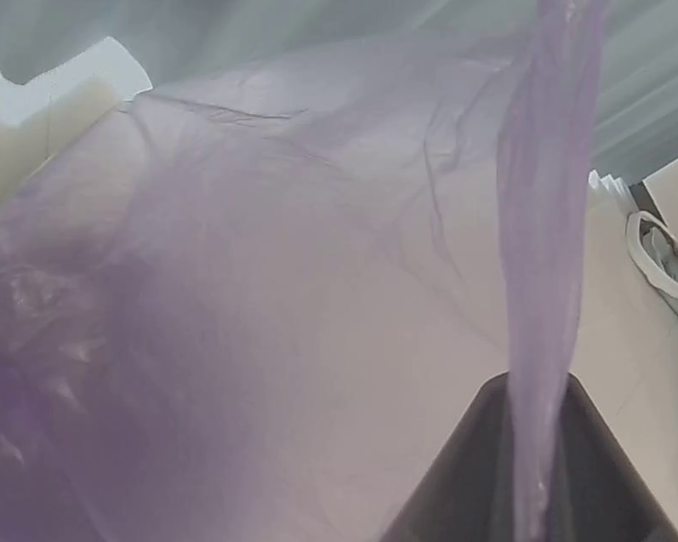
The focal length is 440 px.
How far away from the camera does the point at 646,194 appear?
1.632 meters

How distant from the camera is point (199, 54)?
507 millimetres

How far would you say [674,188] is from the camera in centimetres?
152.4

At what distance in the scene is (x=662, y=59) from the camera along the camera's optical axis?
27.68 inches

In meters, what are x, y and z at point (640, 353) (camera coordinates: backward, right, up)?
(-1.147, 0.874, -0.302)

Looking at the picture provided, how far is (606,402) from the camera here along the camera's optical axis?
3.095 ft

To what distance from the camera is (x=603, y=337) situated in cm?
105.4

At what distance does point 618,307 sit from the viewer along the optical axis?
1176mm

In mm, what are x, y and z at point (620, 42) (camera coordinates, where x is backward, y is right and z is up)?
(-624, 504, 418)

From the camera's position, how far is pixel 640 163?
142.4cm

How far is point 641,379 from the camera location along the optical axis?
1081 mm

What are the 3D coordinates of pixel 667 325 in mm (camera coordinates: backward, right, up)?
(-1342, 1157, -269)
